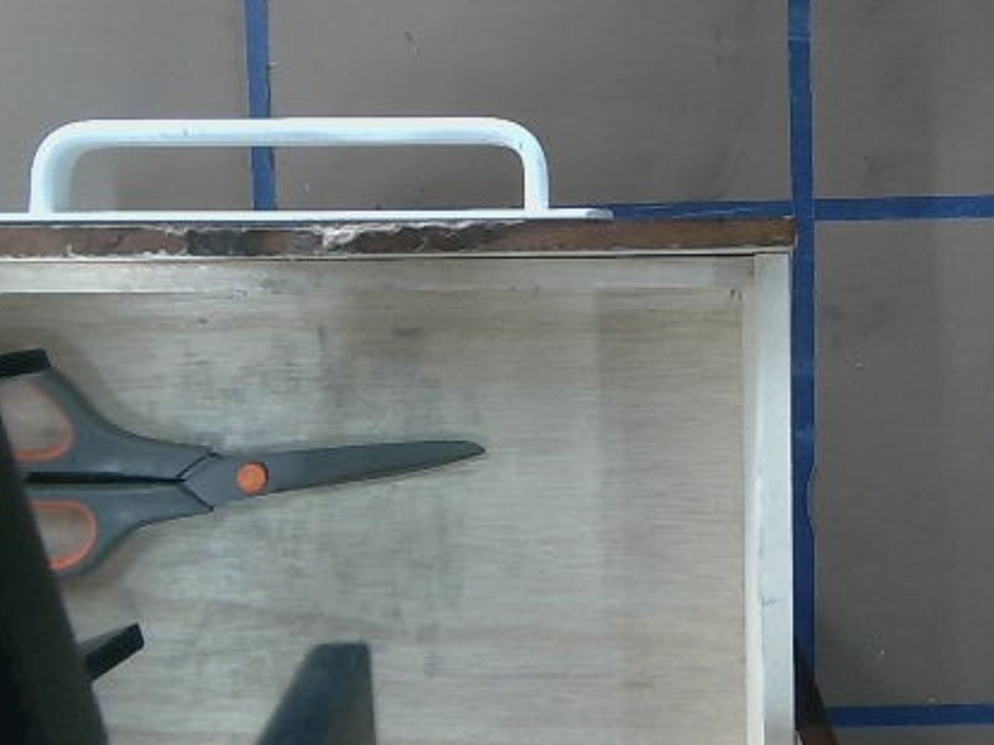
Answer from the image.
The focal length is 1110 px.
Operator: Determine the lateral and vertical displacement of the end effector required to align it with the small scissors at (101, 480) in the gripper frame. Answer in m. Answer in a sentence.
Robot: The alignment correction needed for the small scissors at (101, 480) in the gripper's own frame is 0.190 metres left and 0.041 metres down.
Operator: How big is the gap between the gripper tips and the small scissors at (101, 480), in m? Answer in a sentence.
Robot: The separation between the fingertips and the small scissors at (101, 480) measures 0.289 metres.
